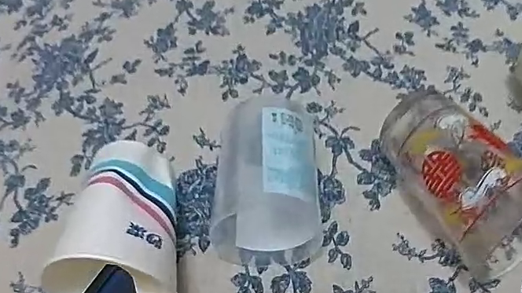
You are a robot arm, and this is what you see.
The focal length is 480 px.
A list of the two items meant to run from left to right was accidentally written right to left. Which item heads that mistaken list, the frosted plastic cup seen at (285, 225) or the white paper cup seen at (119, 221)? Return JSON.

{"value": "the frosted plastic cup"}

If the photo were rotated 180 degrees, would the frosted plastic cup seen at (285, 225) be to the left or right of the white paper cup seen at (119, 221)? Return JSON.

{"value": "left"}

